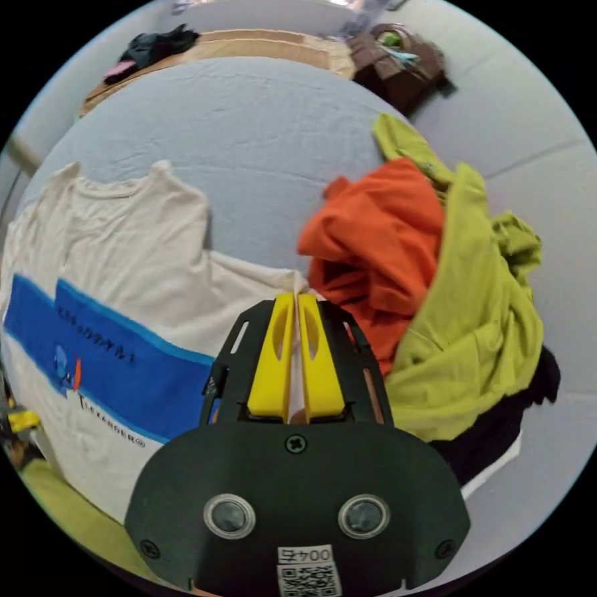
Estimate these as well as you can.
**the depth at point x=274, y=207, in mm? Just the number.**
223

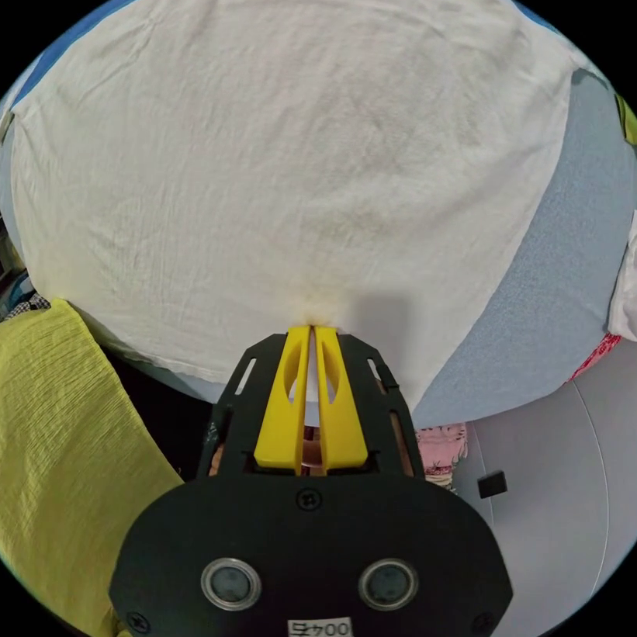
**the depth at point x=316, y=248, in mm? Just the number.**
149

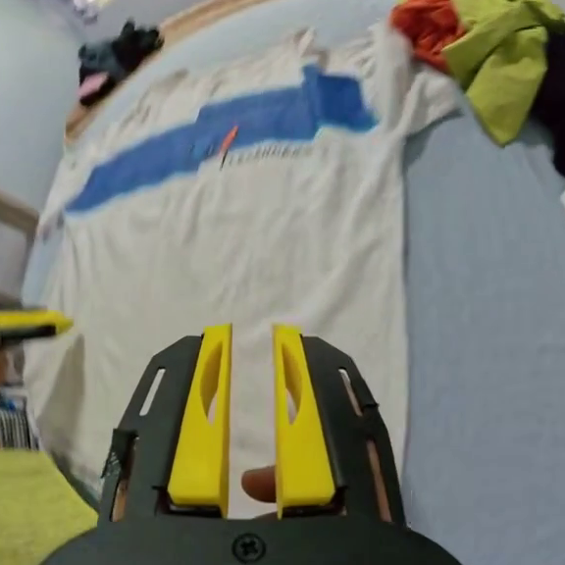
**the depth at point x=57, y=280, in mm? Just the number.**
429

